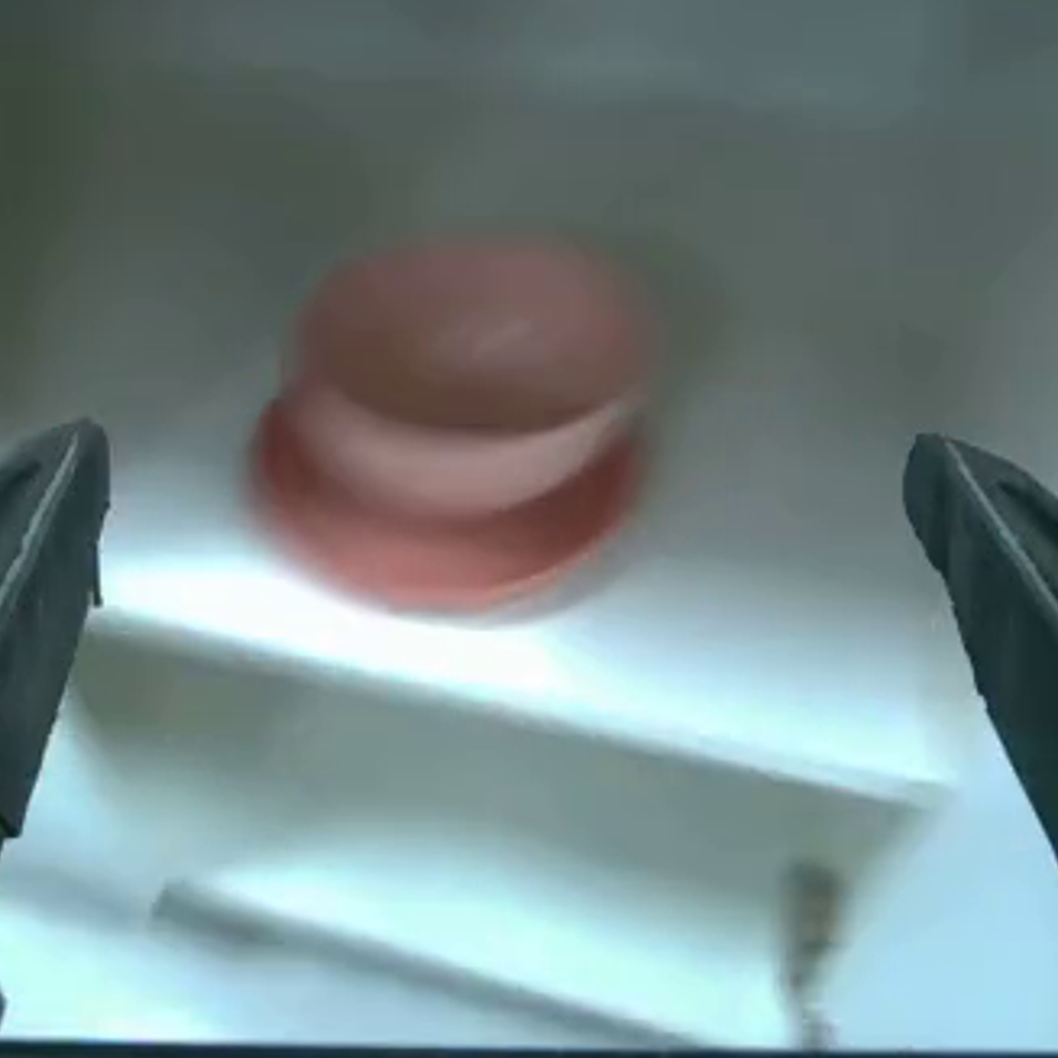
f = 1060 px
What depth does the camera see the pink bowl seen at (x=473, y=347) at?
48.2 centimeters.
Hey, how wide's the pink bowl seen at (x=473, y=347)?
14.5 centimeters.
